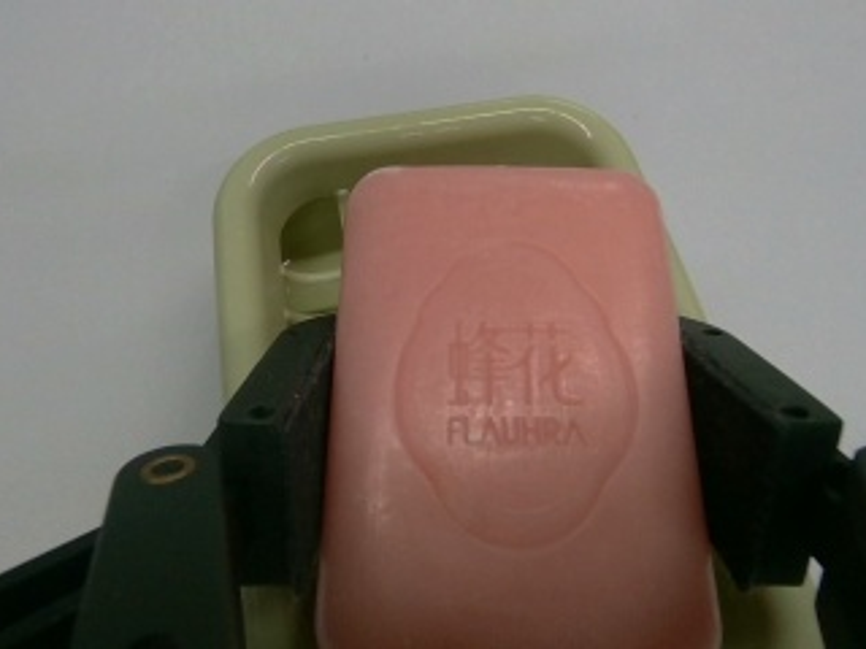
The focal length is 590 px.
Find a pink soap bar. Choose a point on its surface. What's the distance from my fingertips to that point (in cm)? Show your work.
Where the fingertips would meet: at (489, 358), depth ≈ 11.2 cm
Pink soap bar: at (518, 531), depth ≈ 6.6 cm
Forward = object depth - fingertip depth = 6.6 - 11.2 = -4.6 cm
Right of the fingertips ≈ -0.1 cm
Down from the fingertips ≈ 1.7 cm
Distance = sqrt(forward^2 + right^2 + down^2) = sqrt((-4.6)^2 + (-0.1)^2 + 1.7^2) = 4.9 cm
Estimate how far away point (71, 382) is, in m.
0.13
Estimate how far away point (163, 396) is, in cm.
12.7
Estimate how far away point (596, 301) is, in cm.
7.5
